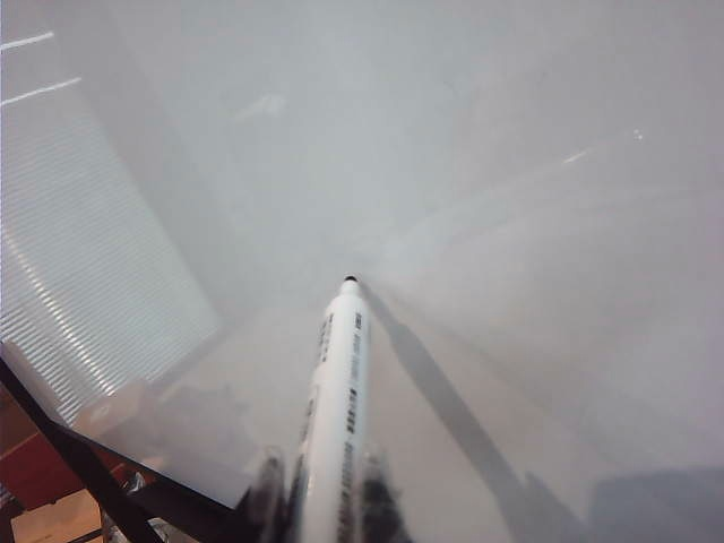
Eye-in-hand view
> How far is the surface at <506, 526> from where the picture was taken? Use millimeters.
Roughly 207 mm from the viewpoint.
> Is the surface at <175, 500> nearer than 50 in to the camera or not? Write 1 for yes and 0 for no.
1
